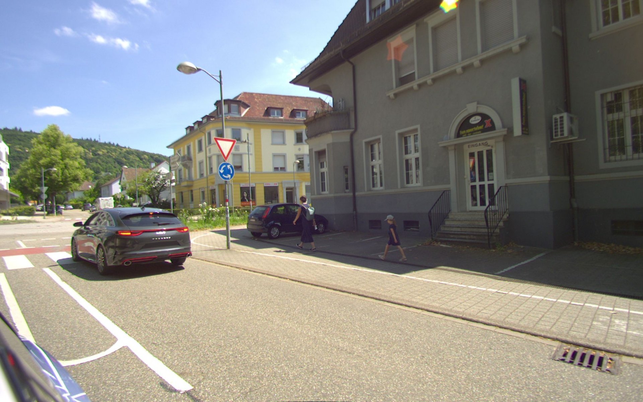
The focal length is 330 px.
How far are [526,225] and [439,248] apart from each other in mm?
2512

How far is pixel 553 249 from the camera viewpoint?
9215 millimetres

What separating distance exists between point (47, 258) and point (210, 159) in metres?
32.8

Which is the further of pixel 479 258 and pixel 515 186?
pixel 515 186

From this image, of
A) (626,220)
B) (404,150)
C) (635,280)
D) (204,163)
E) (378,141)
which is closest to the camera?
(635,280)

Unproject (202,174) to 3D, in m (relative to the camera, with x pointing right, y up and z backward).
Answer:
(-15.57, 3.37, -45.41)

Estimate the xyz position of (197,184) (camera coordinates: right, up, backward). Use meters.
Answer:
(-16.35, 2.11, -46.04)

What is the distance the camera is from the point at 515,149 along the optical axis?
10014 mm

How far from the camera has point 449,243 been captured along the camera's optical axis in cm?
1057

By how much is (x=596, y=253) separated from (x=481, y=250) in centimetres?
266

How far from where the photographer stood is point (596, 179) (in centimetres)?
963

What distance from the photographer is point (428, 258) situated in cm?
877

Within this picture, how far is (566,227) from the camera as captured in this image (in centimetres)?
954

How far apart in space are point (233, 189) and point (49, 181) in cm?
2897

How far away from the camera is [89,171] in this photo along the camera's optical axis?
51.8 meters

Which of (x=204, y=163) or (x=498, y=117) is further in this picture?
(x=204, y=163)

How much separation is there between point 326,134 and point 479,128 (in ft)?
23.6

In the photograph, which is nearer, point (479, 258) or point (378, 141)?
point (479, 258)

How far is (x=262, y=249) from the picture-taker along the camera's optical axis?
11178 millimetres

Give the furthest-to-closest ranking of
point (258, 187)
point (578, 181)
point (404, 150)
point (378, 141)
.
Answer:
point (258, 187), point (378, 141), point (404, 150), point (578, 181)

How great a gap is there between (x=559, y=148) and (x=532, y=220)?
87.4 inches

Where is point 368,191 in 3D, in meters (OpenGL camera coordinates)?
(2.41, 0.37, -15.34)

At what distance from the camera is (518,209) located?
9.98 metres
